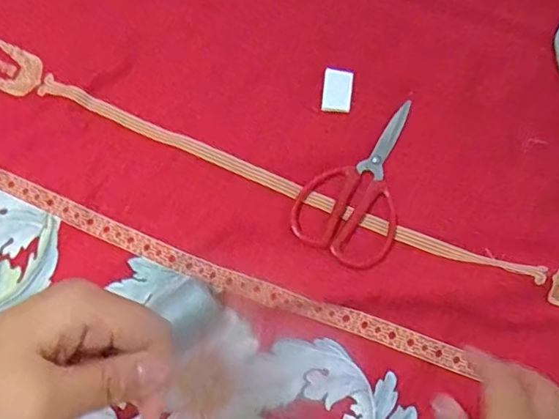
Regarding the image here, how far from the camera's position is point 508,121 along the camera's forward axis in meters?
0.474

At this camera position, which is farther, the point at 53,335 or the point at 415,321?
the point at 415,321

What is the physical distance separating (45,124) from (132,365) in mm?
283

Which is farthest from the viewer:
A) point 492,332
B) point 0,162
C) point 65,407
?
point 0,162

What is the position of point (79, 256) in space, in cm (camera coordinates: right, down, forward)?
(-15.8, 3.7, 46.0)

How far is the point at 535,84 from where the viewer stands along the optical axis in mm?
476

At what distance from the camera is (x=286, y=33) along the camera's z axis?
503 mm

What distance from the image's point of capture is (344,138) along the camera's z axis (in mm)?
477

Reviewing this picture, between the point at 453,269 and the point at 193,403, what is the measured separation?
0.714ft

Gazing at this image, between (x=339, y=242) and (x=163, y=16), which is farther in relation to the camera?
(x=163, y=16)

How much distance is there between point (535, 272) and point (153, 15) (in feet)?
1.259

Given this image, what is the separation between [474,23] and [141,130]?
0.294 meters

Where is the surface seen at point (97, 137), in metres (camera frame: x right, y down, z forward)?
(-0.149, -0.059, 0.474)

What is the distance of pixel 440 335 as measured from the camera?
43.3 centimetres

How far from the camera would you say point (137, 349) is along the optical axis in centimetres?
26.8

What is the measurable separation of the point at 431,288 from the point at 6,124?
1.197ft

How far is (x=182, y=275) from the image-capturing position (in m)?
0.453

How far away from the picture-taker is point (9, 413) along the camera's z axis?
0.776ft

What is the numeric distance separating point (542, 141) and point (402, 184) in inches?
4.57

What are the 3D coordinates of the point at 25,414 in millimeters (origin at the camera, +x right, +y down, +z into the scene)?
(-104, 84, 237)

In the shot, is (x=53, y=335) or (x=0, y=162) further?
(x=0, y=162)

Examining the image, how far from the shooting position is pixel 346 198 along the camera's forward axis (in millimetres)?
463

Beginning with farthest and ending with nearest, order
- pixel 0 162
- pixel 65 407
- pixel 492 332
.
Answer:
pixel 0 162 > pixel 492 332 > pixel 65 407
